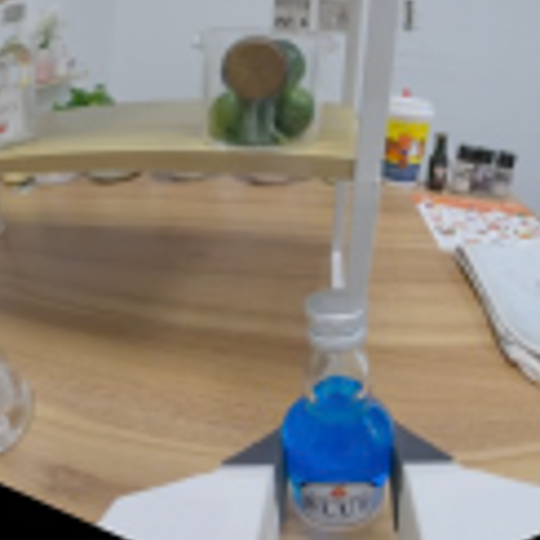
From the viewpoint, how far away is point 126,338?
0.29 meters

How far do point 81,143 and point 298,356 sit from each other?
20.5 centimetres

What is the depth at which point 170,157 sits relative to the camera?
0.17 meters

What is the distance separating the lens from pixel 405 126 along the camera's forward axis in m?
0.54

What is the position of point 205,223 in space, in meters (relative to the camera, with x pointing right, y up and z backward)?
(-0.082, 0.057, -0.480)

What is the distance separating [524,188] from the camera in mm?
1870

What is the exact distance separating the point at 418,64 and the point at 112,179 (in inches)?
65.74

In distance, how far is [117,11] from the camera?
1673 millimetres

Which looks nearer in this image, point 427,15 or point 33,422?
point 33,422

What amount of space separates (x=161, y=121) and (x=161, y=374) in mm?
173

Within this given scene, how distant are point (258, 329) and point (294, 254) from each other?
129mm

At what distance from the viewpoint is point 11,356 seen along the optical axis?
0.26 metres

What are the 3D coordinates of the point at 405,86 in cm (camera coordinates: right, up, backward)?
(66.1, 92.9, -171.0)

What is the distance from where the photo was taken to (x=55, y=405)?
0.752 feet

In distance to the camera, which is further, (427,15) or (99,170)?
(427,15)

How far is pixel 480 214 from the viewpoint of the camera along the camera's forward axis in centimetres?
51.6

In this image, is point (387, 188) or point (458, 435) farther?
point (387, 188)

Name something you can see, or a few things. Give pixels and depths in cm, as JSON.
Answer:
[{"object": "shelf", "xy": [143, 143], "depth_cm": 18.1}, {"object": "wooden worktop", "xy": [165, 320], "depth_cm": 31.5}]
